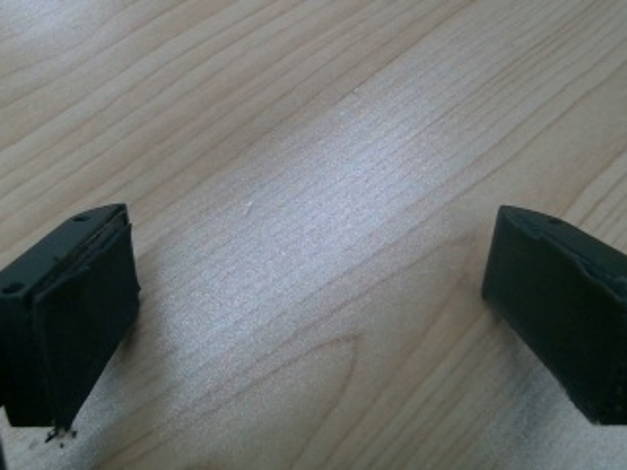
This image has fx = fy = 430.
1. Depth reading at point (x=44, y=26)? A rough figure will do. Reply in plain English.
Estimated at 0.13 metres.
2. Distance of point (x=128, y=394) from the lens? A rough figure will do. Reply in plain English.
Roughly 0.09 metres from the viewpoint.
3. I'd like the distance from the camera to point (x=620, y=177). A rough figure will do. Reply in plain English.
Roughly 0.12 metres.
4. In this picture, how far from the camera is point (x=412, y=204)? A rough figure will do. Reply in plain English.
It's 0.11 metres away.
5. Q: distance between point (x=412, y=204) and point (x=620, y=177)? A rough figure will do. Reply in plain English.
My estimate is 0.06 metres.
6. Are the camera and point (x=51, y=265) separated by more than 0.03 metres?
yes
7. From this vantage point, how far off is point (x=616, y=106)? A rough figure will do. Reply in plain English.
The depth is 0.14 metres.
